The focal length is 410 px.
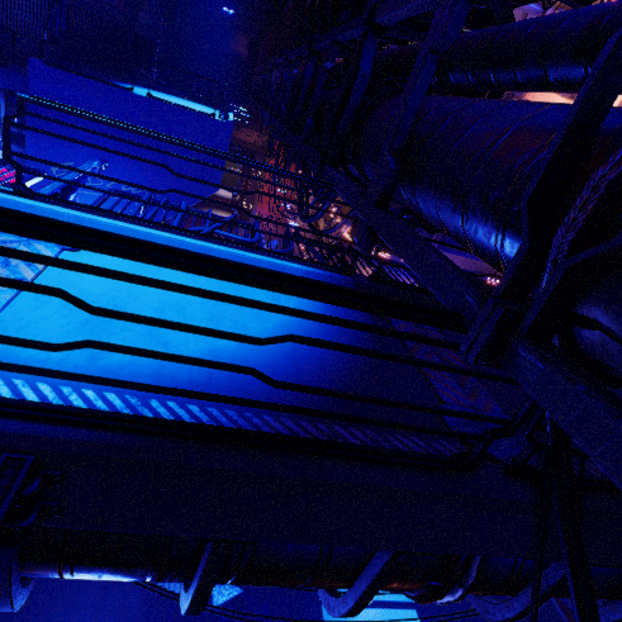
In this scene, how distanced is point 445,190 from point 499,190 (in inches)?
29.3

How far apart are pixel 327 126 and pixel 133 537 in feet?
24.0

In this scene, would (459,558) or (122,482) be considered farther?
(459,558)

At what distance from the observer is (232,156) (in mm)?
5271

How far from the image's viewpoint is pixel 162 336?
3.75 metres

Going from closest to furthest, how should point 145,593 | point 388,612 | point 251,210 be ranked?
point 145,593, point 388,612, point 251,210

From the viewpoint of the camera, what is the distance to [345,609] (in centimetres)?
408

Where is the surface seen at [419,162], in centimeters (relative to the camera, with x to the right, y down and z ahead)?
(107, -148, 403)

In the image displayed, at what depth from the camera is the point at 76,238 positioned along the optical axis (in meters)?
1.88

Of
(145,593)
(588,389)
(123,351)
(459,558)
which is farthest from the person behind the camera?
(145,593)

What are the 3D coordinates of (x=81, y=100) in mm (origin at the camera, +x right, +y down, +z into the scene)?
(-8431, -7737, 14084)

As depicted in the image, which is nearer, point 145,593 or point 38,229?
point 38,229

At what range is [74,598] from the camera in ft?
40.8

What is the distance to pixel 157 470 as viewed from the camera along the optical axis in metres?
2.44

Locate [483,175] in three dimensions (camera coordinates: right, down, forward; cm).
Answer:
(128, -103, 308)

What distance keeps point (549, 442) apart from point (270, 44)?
92.1 feet

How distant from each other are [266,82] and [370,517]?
888 inches

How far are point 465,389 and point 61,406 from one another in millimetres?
4007

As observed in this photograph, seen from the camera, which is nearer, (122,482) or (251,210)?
(122,482)

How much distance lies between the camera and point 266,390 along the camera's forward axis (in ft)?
11.7

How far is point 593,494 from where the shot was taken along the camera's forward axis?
3630 millimetres

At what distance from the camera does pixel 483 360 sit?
2286mm

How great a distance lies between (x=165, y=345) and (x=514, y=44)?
4606 millimetres
